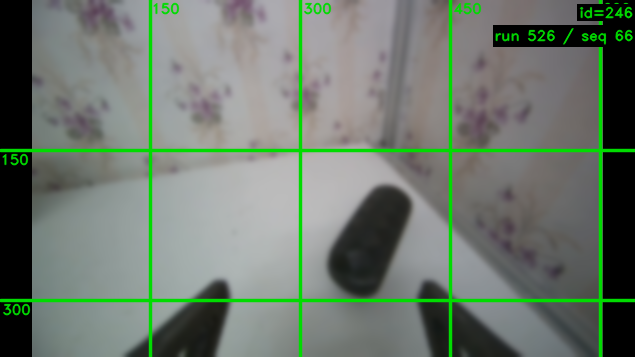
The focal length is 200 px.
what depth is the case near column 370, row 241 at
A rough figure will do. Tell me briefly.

Maybe 22 centimeters.

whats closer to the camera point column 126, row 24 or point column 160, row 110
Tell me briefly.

Going with point column 126, row 24.

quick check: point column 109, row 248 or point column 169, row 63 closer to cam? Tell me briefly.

Going with point column 109, row 248.

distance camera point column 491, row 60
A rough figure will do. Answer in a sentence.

I'd say 29 centimeters.

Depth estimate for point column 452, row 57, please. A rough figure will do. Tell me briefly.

Looks like 35 centimeters.

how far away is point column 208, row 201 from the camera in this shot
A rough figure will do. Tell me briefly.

35 centimeters, roughly.

